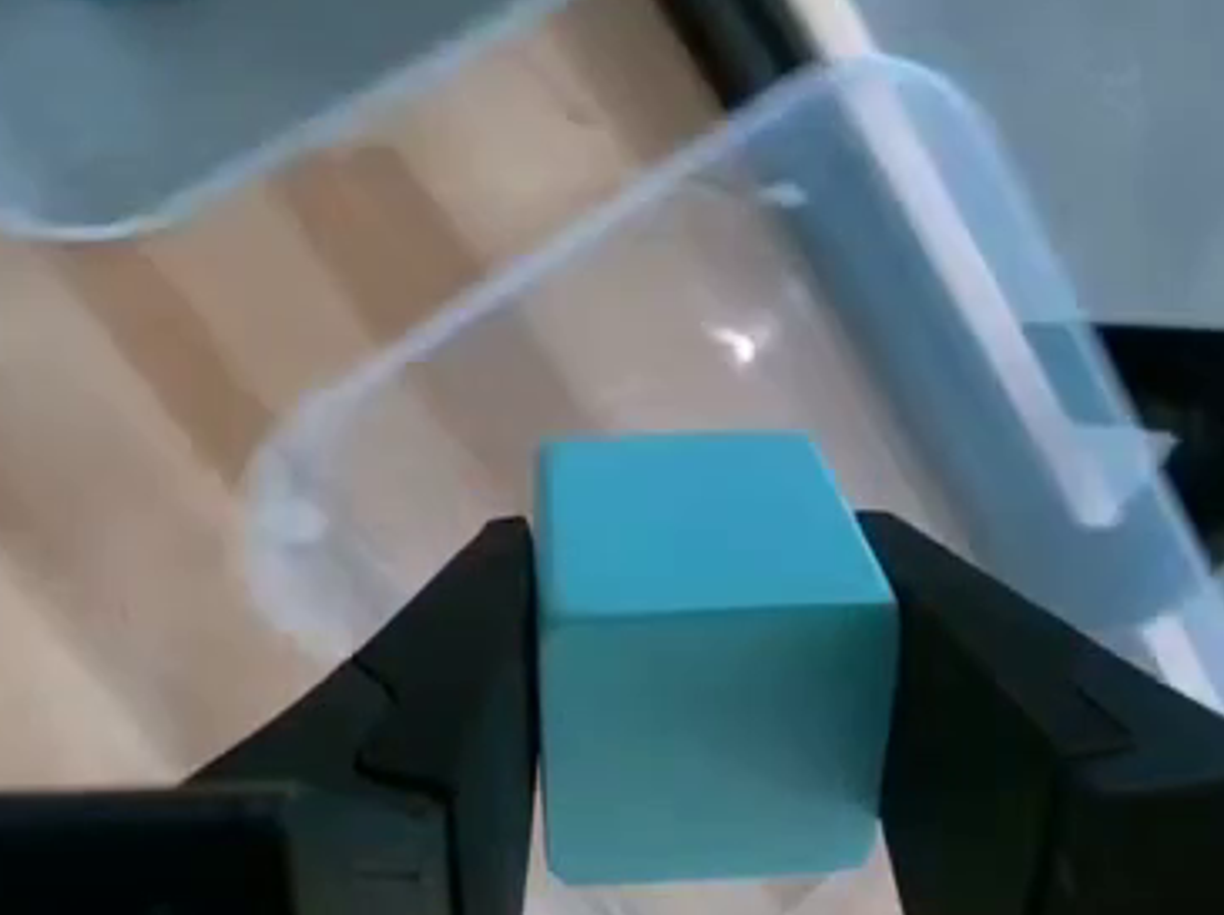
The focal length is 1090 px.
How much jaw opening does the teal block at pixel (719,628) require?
About 0.028 m
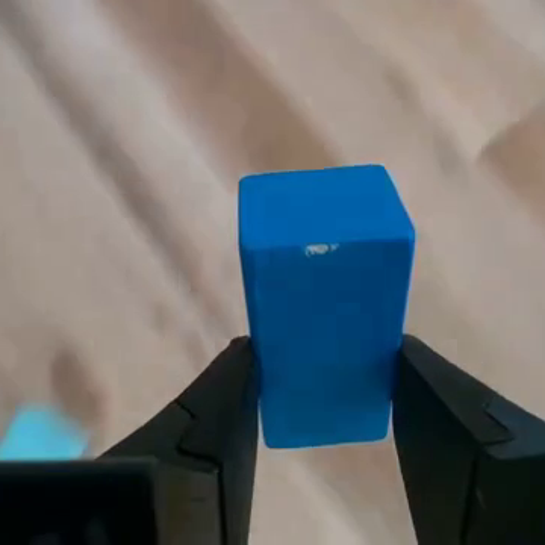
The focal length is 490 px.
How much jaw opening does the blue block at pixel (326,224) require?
About 0.028 m
